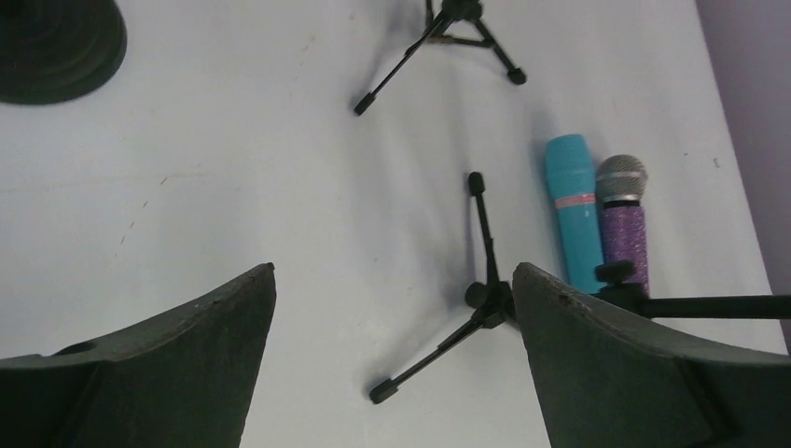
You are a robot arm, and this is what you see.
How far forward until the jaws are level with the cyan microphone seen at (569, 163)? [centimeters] 21.4
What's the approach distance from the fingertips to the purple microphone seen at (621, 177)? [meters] 0.220
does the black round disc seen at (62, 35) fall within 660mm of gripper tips yes
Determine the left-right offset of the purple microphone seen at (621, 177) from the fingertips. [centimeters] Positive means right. +23.3
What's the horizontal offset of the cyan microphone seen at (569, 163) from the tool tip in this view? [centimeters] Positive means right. +16.8
